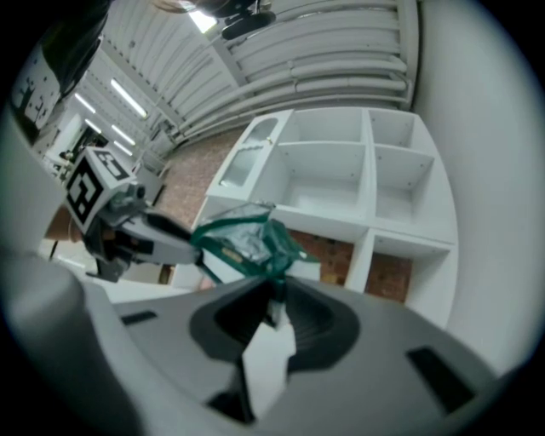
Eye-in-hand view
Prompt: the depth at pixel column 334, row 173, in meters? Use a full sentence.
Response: The z-distance from the camera to pixel column 334, row 173 is 0.601 meters.

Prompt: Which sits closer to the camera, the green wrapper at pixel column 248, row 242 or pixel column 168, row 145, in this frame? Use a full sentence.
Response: Comparing the green wrapper at pixel column 248, row 242 and pixel column 168, row 145, the smaller distance from the camera belongs to the green wrapper at pixel column 248, row 242.

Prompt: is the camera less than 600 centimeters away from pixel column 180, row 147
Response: Yes.

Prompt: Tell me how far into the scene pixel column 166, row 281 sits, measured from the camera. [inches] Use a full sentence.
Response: Along the camera's viewing axis, pixel column 166, row 281 is 33.7 inches out.

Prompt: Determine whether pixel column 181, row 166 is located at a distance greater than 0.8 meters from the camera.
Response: Yes.

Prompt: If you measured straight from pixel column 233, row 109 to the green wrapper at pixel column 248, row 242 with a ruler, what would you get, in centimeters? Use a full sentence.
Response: Measured in 3D, the distance from pixel column 233, row 109 to the green wrapper at pixel column 248, row 242 is 189.3 centimeters.

